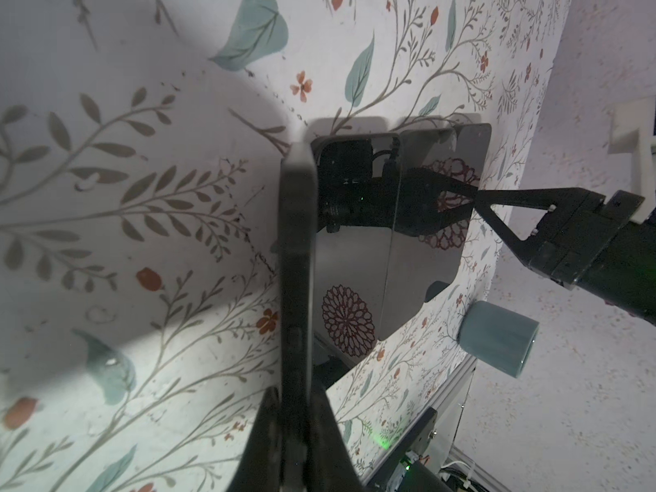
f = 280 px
What is the distance between the camera and the spot at pixel column 549, row 353? Report lengths in cm. Just the number. -> 51.0
How far does the camera sit from the grey cylinder at pixel column 496, row 336? Report lengths in cm. Just the number. -> 39.0
please estimate depth for the spot at pixel column 490, row 395
Report lengths in cm. Just the number. -> 58.8
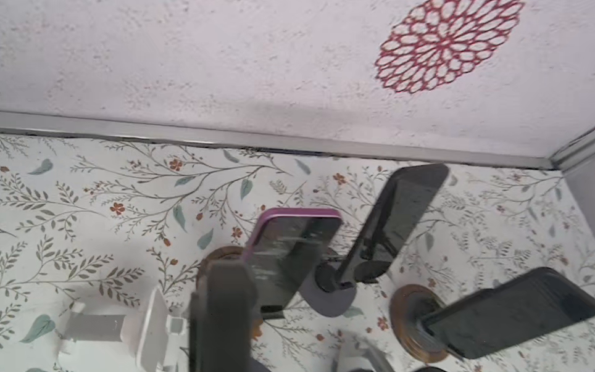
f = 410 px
What is the distance between the camera and the white phone stand at pixel column 153, row 335? Report lengths in cm. Just the number. -> 32.4
How far does the camera sit from the spot at pixel column 544, row 331? Report lengths in cm. Just the number. -> 44.5
please estimate depth for the spot at pixel column 537, row 297
Report lengths in cm. Just the number. -> 42.6
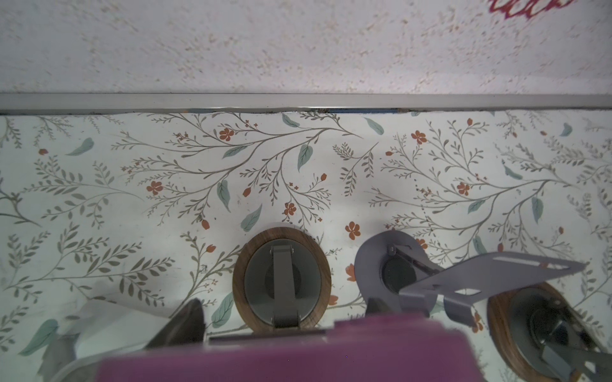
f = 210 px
What is the distance between the camera and the spot at pixel column 403, row 57? Report lengths in cm. Just the number. -> 26.7
How far does the camera sit from the phone stand at pixel column 258, row 281? Report lengths in cm. Just the number. -> 19.6
please estimate depth for the spot at pixel column 250, row 236
Report lengths in cm. Just the number. -> 21.7
